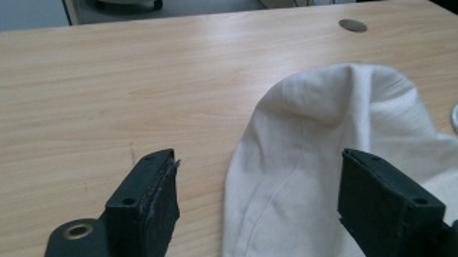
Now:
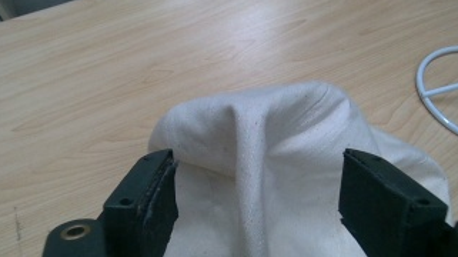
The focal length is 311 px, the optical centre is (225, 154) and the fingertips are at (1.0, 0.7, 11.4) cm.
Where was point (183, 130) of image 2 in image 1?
[304, 84]
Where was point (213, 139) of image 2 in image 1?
[328, 90]
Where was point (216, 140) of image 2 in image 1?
[329, 91]
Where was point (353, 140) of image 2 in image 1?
[417, 114]
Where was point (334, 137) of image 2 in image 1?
[406, 108]
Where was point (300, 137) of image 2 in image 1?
[383, 102]
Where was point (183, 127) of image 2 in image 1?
[304, 82]
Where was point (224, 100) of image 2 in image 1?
[342, 64]
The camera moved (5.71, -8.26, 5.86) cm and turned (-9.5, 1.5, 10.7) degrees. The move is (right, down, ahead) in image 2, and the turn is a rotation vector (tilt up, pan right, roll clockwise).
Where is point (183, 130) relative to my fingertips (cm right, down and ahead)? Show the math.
In image 1: (304, 84)
Lens distortion: small
With the camera's turn undone = (304, 84) rotated by (9.5, -1.5, -10.7) degrees = (280, 14)
Disparity in y = 14 − 130 = -116 px
Pixels from centre = 14 − 154 = -140 px
Depth = (focal length × move down − pixels from centre × move ahead) / disparity = (311 × (-8.26) − (-140) × 5.86) / (-116) = (-2568.86 − (-820.4)) / (-116) = -1748.46 / (-116) = 15.1 cm
Right of the camera = (x − centre x) × depth / focal length = (183 − 225) × 15.1 / 311 = -2.0 cm
Down from the camera = (y − centre y) × depth / focal length = (130 − 154) × 15.1 / 311 = -1.2 cm
Offset = (right, down, depth) − fingertips = (-2.0, -1.2, 15.1) − (1.0, 0.7, 11.4) = (-3.0, -1.9, 3.7) cm
Between the fingers? no
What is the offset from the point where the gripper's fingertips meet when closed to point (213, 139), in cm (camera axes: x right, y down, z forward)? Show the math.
In image 1: (328, 90)
Lens distortion: small
With the camera's turn undone = (328, 90) rotated by (9.5, -1.5, -10.7) degrees = (305, 16)
Disparity in y = 16 − 139 = -123 px
Pixels from centre = 16 − 154 = -138 px
Depth = (focal length × move down − pixels from centre × move ahead) / disparity = (311 × (-8.26) − (-138) × 5.86) / (-123) = (-2568.86 − (-808.68)) / (-123) = -1760.18 / (-123) = 14.3 cm
Right of the camera = (x − centre x) × depth / focal length = (213 − 225) × 14.3 / 311 = -0.6 cm
Down from the camera = (y − centre y) × depth / focal length = (139 − 154) × 14.3 / 311 = -0.7 cm
Offset = (right, down, depth) − fingertips = (-0.6, -0.7, 14.3) − (1.0, 0.7, 11.4) = (-1.6, -1.4, 2.9) cm
Between the fingers? no
